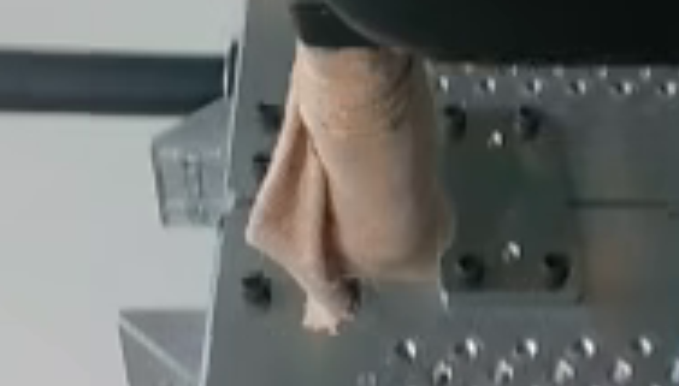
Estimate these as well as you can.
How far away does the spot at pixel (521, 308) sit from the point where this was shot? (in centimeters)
37.6 cm from the camera.
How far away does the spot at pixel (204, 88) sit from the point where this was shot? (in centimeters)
50.4 cm from the camera.
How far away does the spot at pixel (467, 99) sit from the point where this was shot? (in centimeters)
45.2 cm from the camera.
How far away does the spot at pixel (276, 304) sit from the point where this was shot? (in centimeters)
37.8 cm from the camera.
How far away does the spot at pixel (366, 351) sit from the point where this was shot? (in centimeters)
36.4 cm from the camera.
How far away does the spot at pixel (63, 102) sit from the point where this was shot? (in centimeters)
50.4 cm from the camera.
